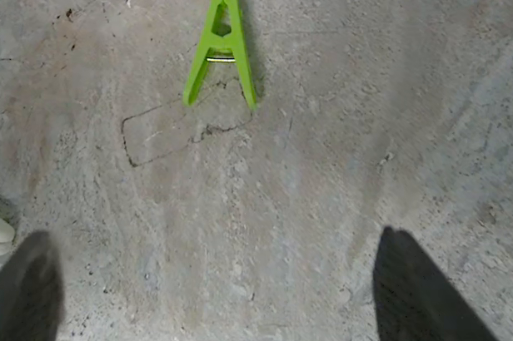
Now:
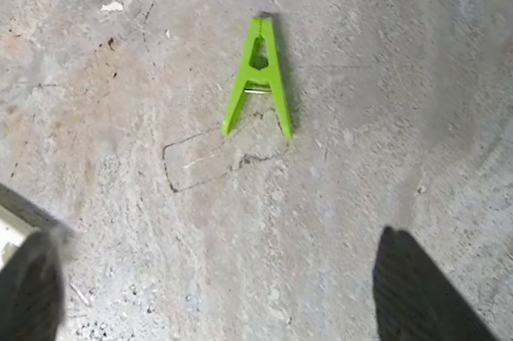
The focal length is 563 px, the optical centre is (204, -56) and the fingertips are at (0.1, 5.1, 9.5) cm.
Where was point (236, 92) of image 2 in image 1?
[198, 61]
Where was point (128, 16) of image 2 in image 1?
out of view
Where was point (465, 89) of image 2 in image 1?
[434, 52]
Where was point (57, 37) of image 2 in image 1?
[13, 9]
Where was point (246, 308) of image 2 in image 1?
[208, 285]
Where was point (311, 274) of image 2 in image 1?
[274, 248]
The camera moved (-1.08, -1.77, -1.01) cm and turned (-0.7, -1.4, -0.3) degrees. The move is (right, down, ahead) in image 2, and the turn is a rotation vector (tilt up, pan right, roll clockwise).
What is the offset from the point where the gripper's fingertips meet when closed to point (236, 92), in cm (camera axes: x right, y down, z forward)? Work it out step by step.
In image 1: (198, 61)
Lens distortion: small
Corrected for the turn = (198, 61) rotated by (0.7, 1.4, 0.3) degrees = (211, 54)
Parallax in y = 54 - 92 = -38 px
Pixels from centre = 54 - (-56) = 110 px
Depth = (focal length * move down - pixels from centre * move ahead) / parallax = (563 * (-1.77) - 110 * (-1.01)) / (-38) = (-996.51 - (-111.1)) / (-38) = -885.41 / (-38) = 23.3 cm
Right of the camera: about 1.3 cm
Down from the camera: about 5.7 cm
Offset = (right, down, depth) - fingertips = (1.3, 5.7, 23.3) - (0.1, 5.1, 9.5) = (1.2, 0.6, 13.8) cm
If I closed now, would that point be between the fingertips? no
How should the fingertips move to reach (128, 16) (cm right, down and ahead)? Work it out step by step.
In image 1: out of view, so can't triangulate
Depth by eye: about 27.2 cm
Right of the camera: about -3.7 cm
Down from the camera: about 3.3 cm
Offset = (right, down, depth) - fingertips = (-3.7, 3.3, 27.2) - (0.1, 5.1, 9.5) = (-3.8, -1.8, 17.7) cm
If I closed now, would that point be between the fingertips? no
